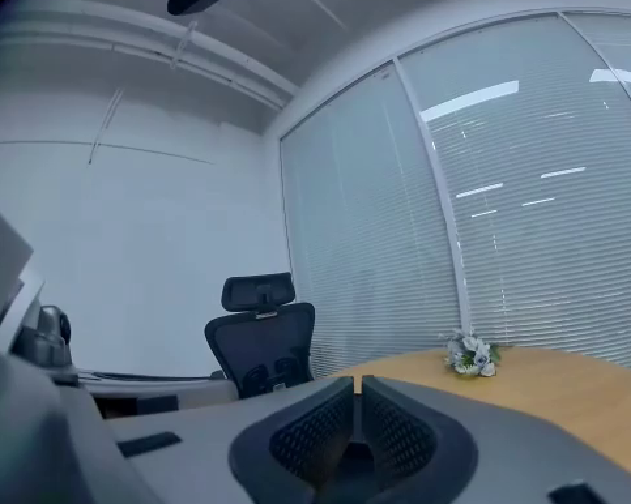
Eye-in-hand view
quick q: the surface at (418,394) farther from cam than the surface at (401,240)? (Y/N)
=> N
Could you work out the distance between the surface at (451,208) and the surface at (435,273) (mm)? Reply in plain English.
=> My estimate is 282 millimetres.
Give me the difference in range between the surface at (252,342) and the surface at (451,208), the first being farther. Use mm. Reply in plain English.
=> The surface at (252,342) is farther by 109 millimetres.
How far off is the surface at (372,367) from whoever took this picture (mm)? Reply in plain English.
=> About 588 millimetres from the camera.
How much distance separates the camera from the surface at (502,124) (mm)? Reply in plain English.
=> Roughly 519 millimetres.
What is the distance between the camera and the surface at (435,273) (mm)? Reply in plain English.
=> Looks like 716 millimetres.
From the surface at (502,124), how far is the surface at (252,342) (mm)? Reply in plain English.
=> About 1393 millimetres.
